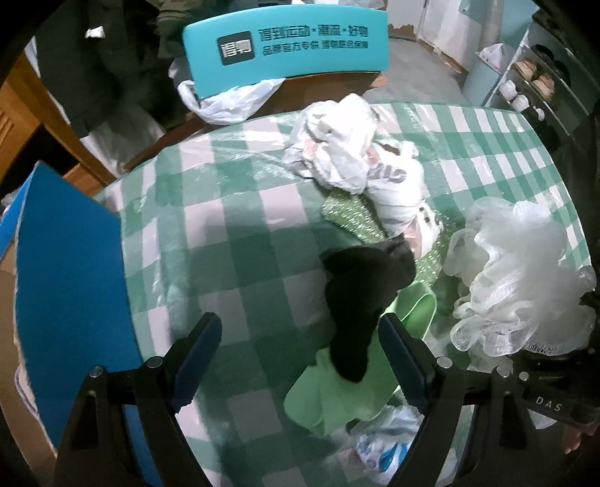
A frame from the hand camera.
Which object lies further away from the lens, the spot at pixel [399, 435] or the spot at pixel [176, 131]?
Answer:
spot at pixel [176, 131]
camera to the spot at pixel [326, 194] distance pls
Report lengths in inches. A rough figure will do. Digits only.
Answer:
7
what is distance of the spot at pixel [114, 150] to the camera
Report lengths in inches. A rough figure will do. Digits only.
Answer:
16
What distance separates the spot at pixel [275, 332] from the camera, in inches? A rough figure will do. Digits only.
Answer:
6
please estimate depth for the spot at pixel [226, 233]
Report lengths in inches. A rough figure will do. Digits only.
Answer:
6
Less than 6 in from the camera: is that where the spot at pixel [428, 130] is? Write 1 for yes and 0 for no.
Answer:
0
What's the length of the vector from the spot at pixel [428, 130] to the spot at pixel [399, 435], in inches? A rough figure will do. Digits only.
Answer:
11
